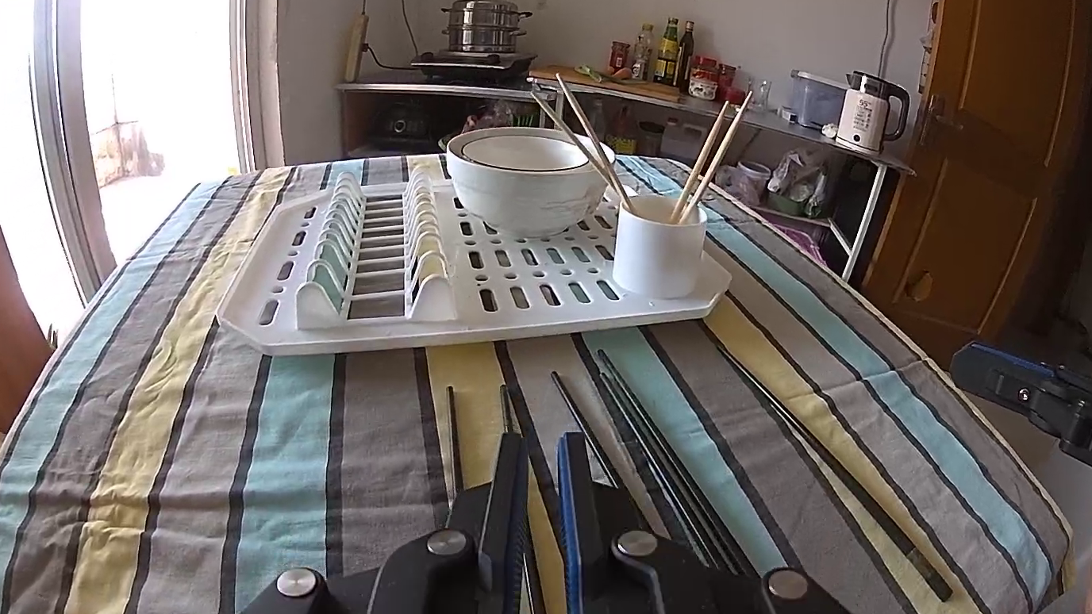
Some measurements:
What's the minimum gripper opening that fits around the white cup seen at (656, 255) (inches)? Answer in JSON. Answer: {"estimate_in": 2.5}
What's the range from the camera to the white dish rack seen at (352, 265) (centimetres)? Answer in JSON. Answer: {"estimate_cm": 36.8}
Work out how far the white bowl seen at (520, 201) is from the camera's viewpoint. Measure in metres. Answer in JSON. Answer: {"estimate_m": 0.388}
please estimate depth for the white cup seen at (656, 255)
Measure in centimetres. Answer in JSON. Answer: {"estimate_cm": 34.2}
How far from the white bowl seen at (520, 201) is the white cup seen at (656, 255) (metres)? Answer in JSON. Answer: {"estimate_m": 0.121}
